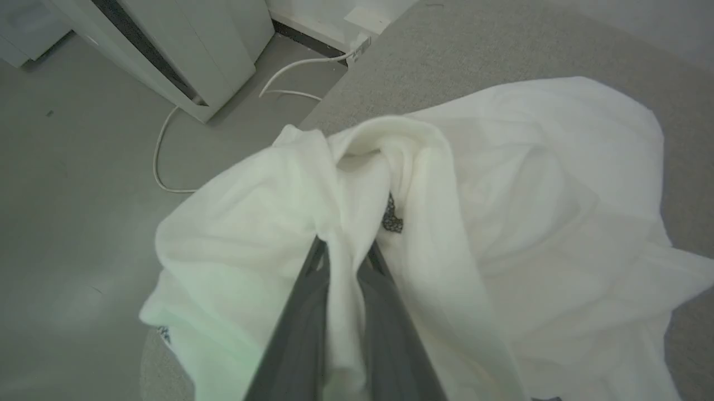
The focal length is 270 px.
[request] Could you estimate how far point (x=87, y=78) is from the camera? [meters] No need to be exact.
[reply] 0.76
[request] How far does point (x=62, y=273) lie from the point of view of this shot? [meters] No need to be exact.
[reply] 0.55
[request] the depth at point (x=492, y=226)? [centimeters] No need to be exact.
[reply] 15
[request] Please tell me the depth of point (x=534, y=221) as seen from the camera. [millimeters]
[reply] 149
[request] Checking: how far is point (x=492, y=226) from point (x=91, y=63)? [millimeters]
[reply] 1155
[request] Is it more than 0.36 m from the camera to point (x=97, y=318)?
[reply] Yes
